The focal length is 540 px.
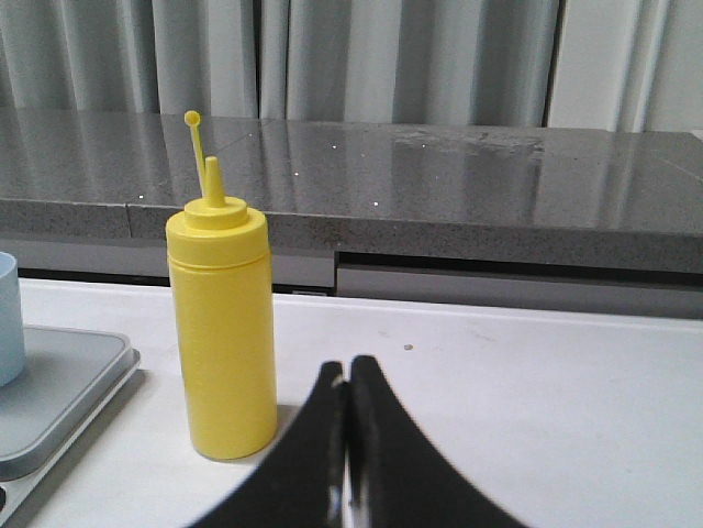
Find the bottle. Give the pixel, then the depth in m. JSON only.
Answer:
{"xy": [221, 331], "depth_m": 0.321}

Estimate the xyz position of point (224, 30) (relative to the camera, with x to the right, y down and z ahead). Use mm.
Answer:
(-251, -424, 1036)

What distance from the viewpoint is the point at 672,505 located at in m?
0.335

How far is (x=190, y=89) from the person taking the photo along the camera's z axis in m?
1.103

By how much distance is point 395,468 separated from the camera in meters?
0.074

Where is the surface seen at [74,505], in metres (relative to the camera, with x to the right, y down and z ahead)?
(-0.172, 0.154, 0.330)

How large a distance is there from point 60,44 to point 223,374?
1051 millimetres

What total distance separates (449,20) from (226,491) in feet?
3.087

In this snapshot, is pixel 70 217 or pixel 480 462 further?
pixel 70 217

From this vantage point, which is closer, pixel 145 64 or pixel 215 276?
pixel 215 276

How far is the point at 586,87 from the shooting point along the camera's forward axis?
103.7 cm

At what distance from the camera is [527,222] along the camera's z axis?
53.7cm

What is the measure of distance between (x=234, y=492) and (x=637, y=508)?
34.8 centimetres

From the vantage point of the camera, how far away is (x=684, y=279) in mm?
558

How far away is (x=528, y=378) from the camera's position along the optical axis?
0.453m

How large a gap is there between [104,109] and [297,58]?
1.414ft

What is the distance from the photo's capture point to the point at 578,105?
105.2 centimetres

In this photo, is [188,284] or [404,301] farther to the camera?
[404,301]
